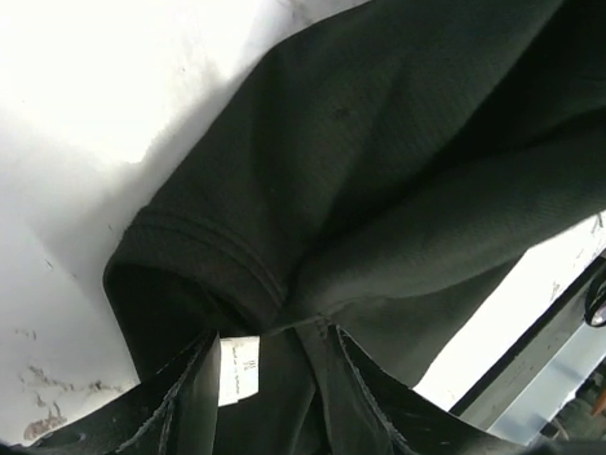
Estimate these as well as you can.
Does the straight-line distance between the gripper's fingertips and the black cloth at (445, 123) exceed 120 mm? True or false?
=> False.
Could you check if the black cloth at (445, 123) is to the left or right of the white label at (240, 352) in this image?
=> Right.
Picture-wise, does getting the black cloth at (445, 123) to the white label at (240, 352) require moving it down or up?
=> Down.
